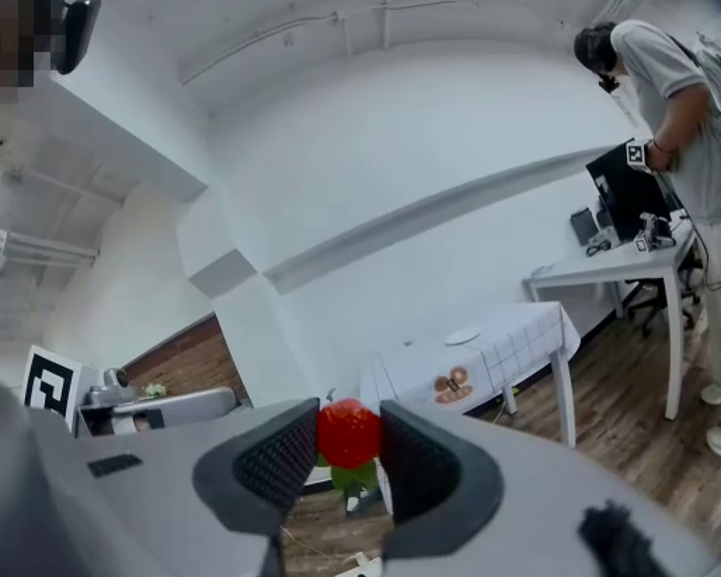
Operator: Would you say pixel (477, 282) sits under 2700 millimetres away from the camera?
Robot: Yep.
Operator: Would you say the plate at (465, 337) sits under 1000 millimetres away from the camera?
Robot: Yep.
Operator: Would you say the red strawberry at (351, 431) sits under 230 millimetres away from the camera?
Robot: Yep.
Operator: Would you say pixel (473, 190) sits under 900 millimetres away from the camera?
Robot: Nope.
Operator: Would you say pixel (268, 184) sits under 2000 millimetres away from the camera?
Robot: Yep.
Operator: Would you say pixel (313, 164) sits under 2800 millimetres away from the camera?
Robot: Yep.
